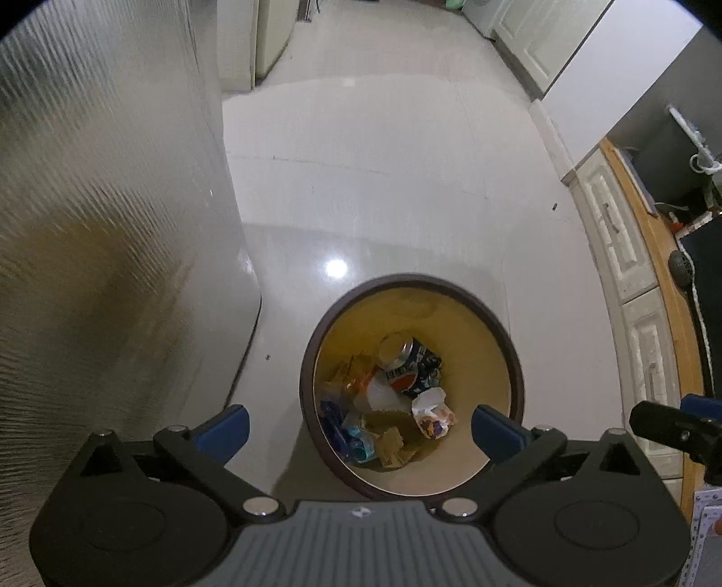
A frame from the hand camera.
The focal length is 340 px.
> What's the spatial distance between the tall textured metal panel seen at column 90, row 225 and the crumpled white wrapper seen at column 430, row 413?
The estimated distance from the crumpled white wrapper seen at column 430, row 413 to the tall textured metal panel seen at column 90, row 225 is 43.1 centimetres.
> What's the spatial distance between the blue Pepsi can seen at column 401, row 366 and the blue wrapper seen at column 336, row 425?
The estimated distance from the blue wrapper seen at column 336, row 425 to the blue Pepsi can seen at column 401, row 366 is 12.9 centimetres.
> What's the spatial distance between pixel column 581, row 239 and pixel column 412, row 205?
The estimated distance from pixel column 412, row 205 to pixel column 581, row 239 is 58.3 centimetres.
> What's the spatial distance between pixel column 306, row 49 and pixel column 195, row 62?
The estimated distance from pixel column 195, row 62 to pixel column 306, row 49 is 113.4 centimetres.
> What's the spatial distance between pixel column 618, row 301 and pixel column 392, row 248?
The estimated distance from pixel column 392, row 248 to pixel column 618, row 301 is 67.0 centimetres.
